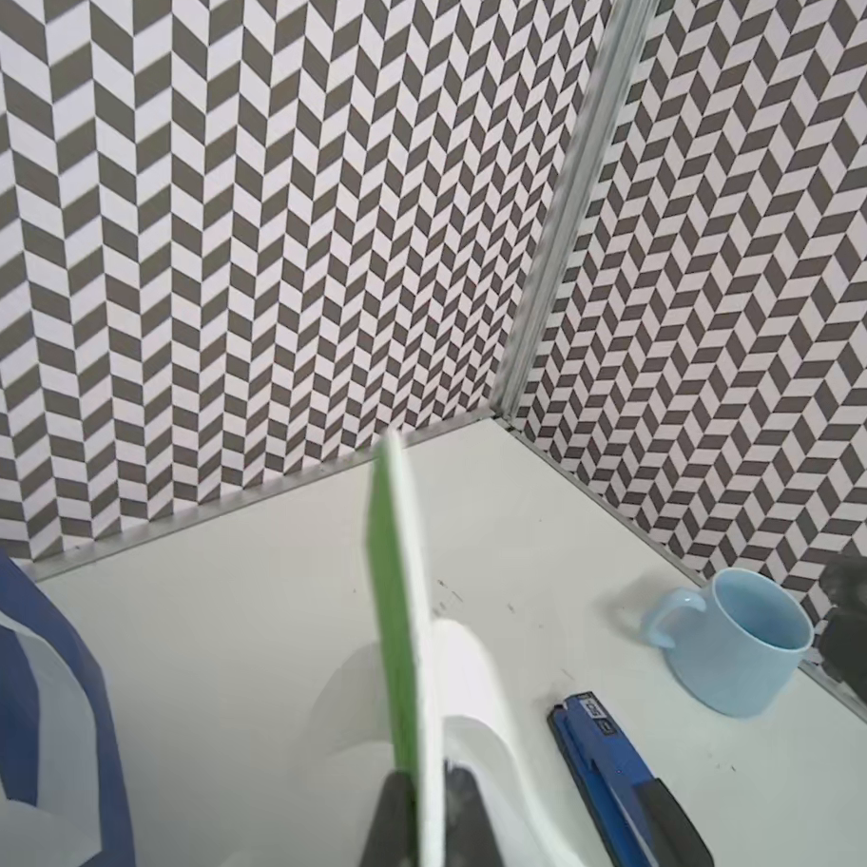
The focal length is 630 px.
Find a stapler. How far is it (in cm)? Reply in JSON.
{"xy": [626, 810], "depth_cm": 45.0}
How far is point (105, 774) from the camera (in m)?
0.351
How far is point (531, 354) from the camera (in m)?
0.857
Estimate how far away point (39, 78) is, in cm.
37.4
